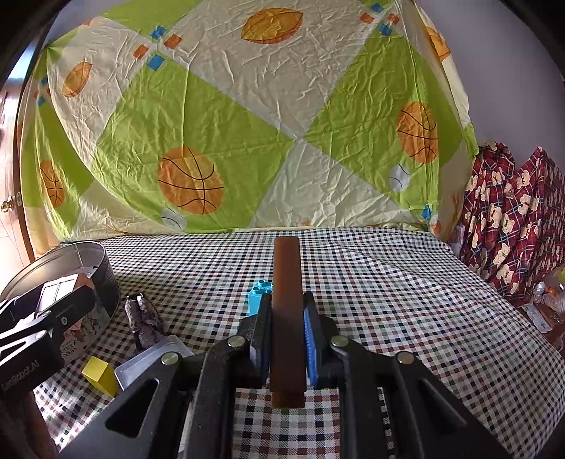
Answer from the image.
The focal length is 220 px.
Prompt: How distant is the brown wooden block at column 287, row 289 from the dark rock at column 144, row 317? I need it in mm.
Response: 148 millimetres

Prompt: How distant is pixel column 275, row 194 from pixel column 158, row 182? I need it in mm.
Response: 274 millimetres

Prompt: How distant is pixel column 315, row 222 from pixel column 339, row 219? I need it in mm.
Response: 59 millimetres

Prompt: How distant is pixel column 138, row 266 from pixel column 439, row 286? I need it in mm.
Response: 541 millimetres

Prompt: What's the depth to the brown wooden block at column 287, row 289? I need it in mm.
Response: 112 millimetres

Prompt: If you measured from the camera, would pixel column 315, row 222 or the dark rock at column 144, row 317 be closer?
Response: The dark rock at column 144, row 317

